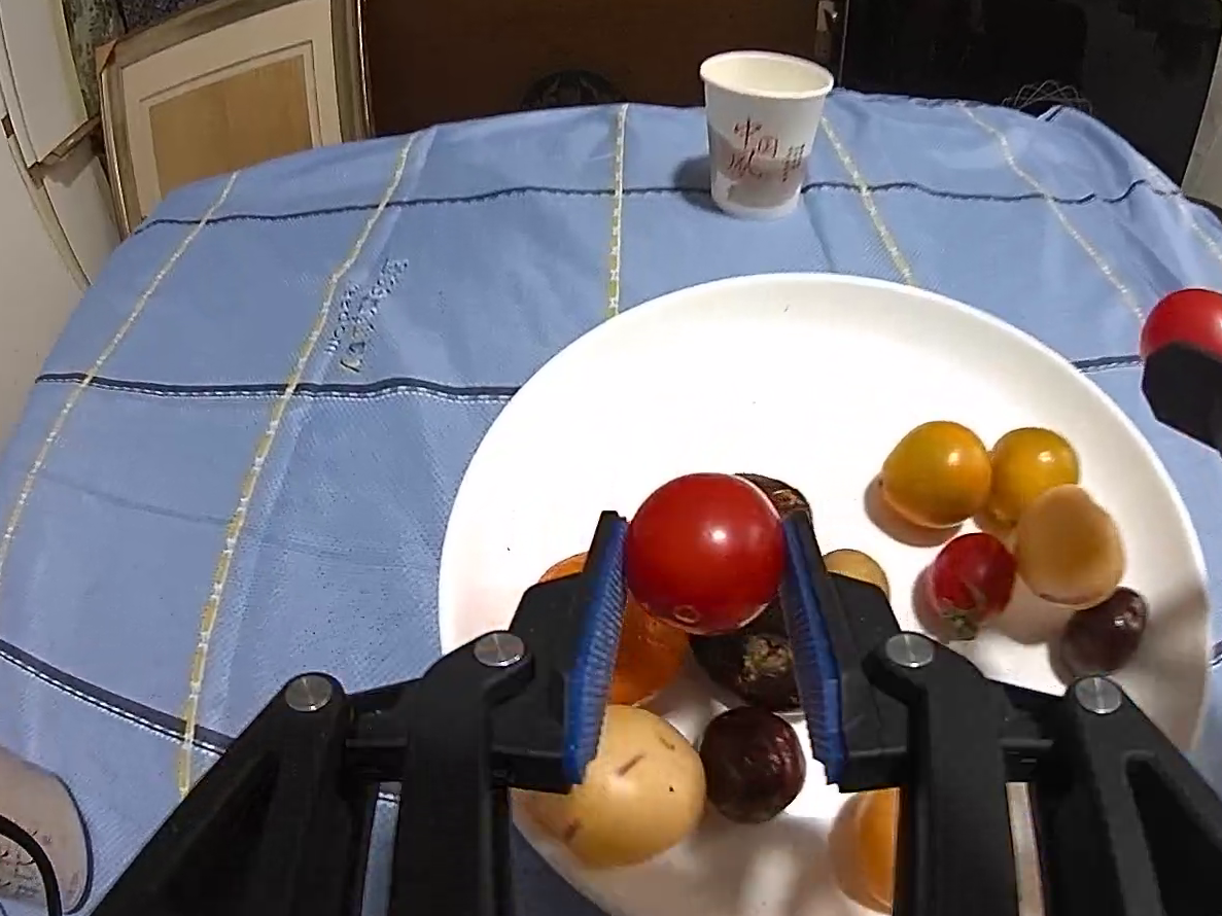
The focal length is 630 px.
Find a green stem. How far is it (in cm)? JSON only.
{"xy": [963, 626], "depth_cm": 17.5}
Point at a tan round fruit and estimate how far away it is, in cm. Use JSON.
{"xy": [623, 798], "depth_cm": 11.7}
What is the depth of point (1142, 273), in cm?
35.0
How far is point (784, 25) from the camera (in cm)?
104.0
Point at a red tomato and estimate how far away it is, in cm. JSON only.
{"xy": [706, 553], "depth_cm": 10.8}
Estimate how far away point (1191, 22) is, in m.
0.959
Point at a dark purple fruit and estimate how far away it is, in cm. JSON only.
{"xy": [1107, 630], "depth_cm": 15.8}
